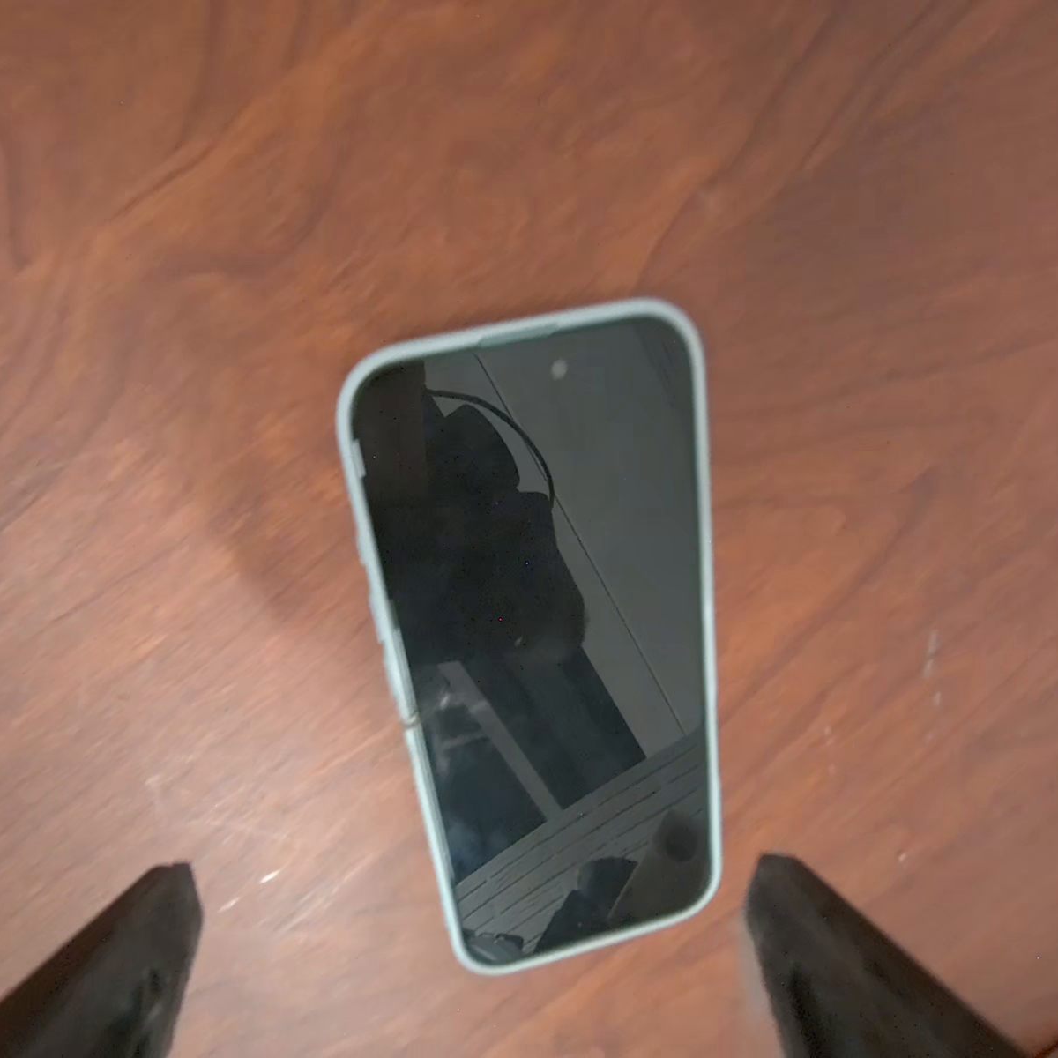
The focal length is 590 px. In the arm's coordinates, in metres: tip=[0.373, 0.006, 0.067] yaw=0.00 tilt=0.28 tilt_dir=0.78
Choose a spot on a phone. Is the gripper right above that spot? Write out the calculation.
Phone: at (531, 632)
Going straight down, the gripper lands at: (442, 719)
Gap right in the picture ≈ 0.021 m
Gap up in the picture ≈ 0.018 m
Picture right, in the arm's axes = (cos(yaw), sin(yaw)) = (cos(0.00), sin(0.00)) = (1.000, 0.000)
Picture up, in the arm's axes = (-sin(yaw), cos(yaw)) = (0.000, 1.000)
Move = gap right × picture right + gap up × picture up = 0.021 × (1.000, 0.000) + 0.018 × (0.000, 1.000) = (0.021, 0.018) m
Goal = tip + move = (0.373, 0.006) + (0.021, 0.018) = (0.394, 0.024) m
Distance to move = √(0.021² + 0.018²) = 0.028 m
Lined up (within 0.02 m)? 0.028 ≥ 0.02, so no
